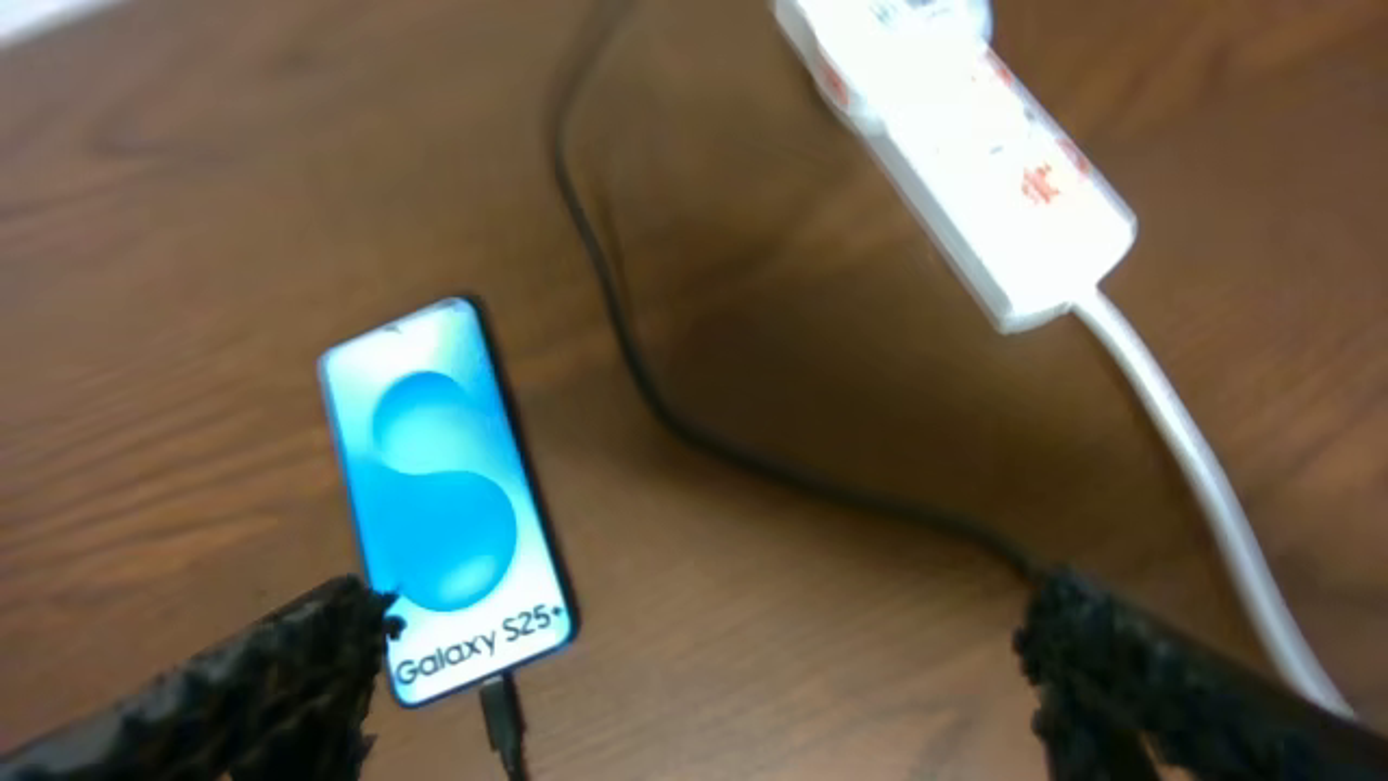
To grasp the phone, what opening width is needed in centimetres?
approximately 7.6 cm

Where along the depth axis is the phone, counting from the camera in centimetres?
approximately 27.8 cm

